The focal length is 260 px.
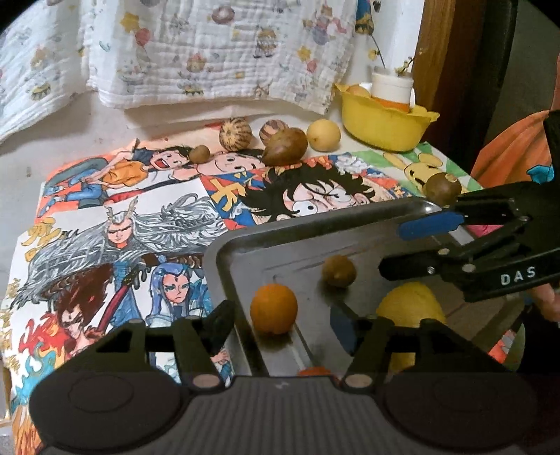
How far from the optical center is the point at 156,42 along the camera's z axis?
238 millimetres

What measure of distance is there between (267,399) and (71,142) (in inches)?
17.94

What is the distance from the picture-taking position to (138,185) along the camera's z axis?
29.7 cm

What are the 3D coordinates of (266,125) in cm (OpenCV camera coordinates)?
(-2.7, -18.4, 37.7)

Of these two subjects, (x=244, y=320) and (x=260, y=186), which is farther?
(x=260, y=186)

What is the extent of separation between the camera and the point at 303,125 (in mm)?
506

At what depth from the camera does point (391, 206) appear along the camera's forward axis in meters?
0.293

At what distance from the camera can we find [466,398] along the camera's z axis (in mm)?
42

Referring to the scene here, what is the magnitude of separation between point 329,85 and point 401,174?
0.752 ft

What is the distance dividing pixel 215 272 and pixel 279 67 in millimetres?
374

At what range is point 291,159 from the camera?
0.352m

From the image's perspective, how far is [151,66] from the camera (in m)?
0.254

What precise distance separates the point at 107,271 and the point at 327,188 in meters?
0.271

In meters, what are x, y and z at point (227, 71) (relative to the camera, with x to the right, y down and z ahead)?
(-0.089, -0.272, 0.340)

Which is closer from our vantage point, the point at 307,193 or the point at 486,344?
the point at 486,344

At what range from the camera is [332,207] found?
0.301 meters

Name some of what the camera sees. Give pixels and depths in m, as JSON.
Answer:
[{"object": "metal tray", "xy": [315, 224], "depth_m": 0.258}, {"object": "small brown fruit", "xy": [338, 271], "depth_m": 0.204}, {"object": "yellow lemon", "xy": [409, 311], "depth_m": 0.143}]

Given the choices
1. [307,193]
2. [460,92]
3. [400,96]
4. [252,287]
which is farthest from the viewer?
[460,92]
